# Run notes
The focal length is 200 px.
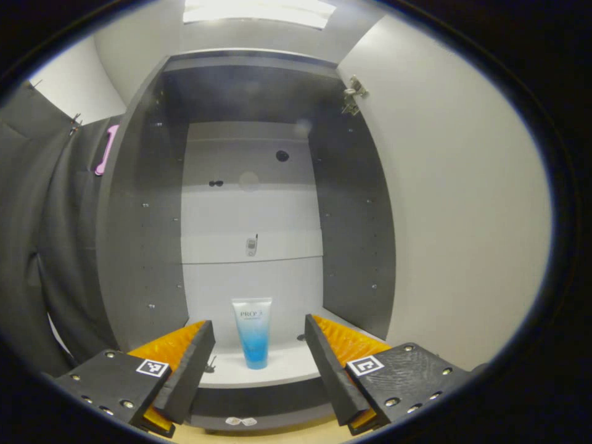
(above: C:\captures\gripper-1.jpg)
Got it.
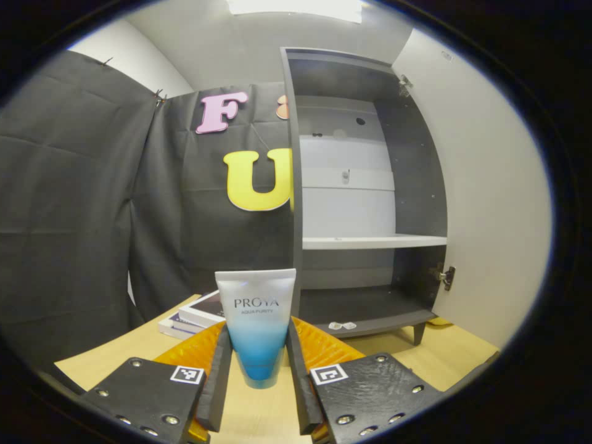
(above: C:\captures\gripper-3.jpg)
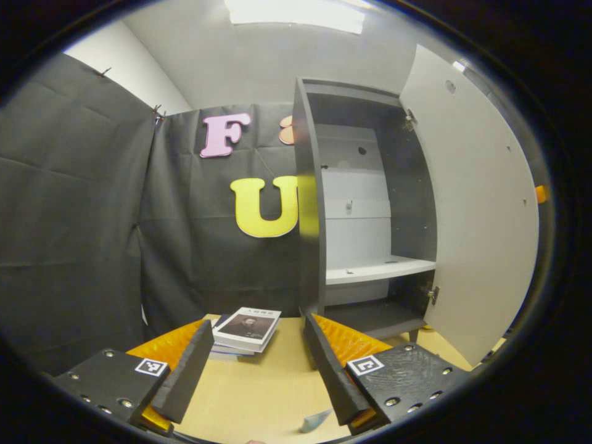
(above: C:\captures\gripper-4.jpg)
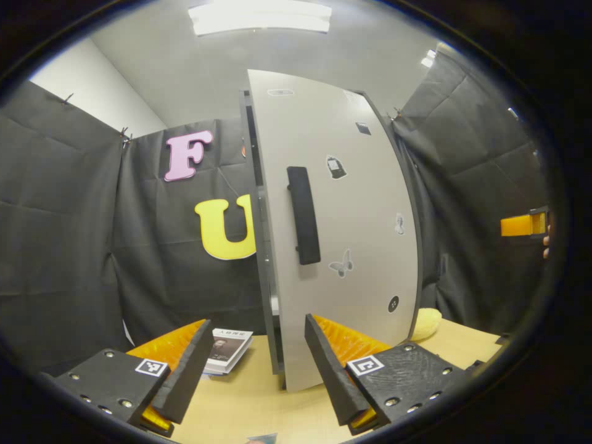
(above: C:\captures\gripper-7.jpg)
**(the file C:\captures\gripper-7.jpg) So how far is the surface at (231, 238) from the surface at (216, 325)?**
roughly 49.5 cm

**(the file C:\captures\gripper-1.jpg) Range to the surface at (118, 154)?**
Its depth is about 14.2 cm.

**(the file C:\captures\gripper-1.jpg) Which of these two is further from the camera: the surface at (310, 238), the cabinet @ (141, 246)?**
I think the surface at (310, 238).

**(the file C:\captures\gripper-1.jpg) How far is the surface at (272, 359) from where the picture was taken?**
It's about 24.9 cm away.

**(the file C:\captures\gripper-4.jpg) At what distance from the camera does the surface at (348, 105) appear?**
I'd say 57.8 cm.

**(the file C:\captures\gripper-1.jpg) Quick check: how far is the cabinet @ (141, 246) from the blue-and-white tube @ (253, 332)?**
About 20.8 cm, straight-line.

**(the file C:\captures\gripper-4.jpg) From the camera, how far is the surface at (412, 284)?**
57.7 cm or so.

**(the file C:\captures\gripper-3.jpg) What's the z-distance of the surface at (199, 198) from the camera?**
Looks like 81.2 cm.

